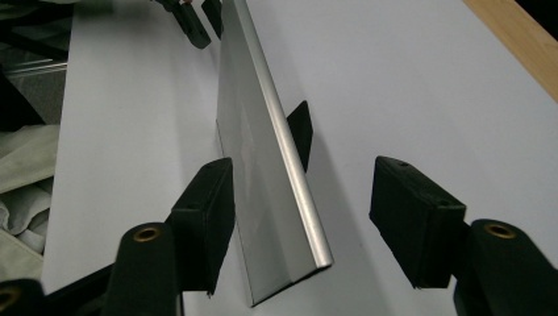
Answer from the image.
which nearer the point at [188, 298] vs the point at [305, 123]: the point at [188, 298]
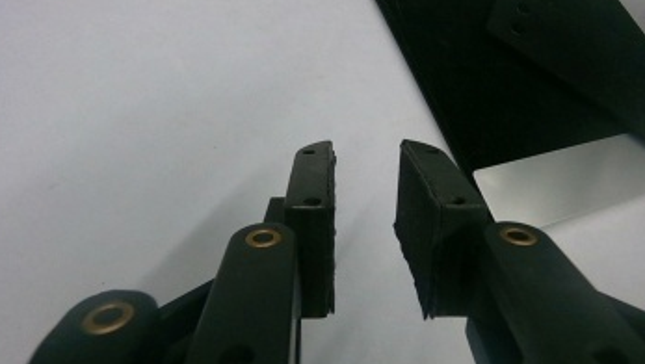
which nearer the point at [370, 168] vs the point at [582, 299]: the point at [582, 299]
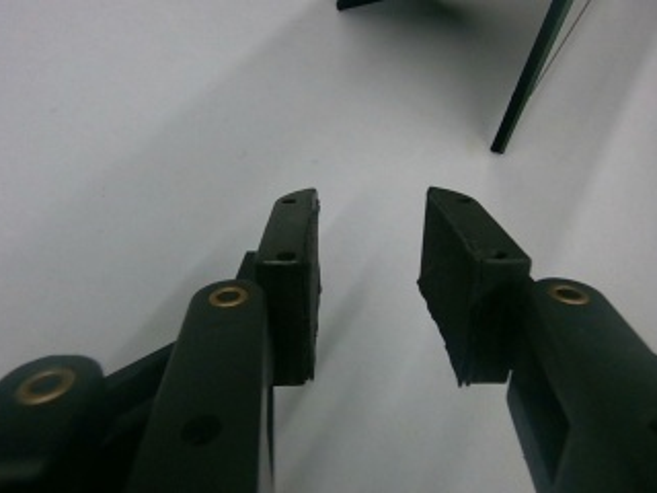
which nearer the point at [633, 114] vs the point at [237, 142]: the point at [237, 142]
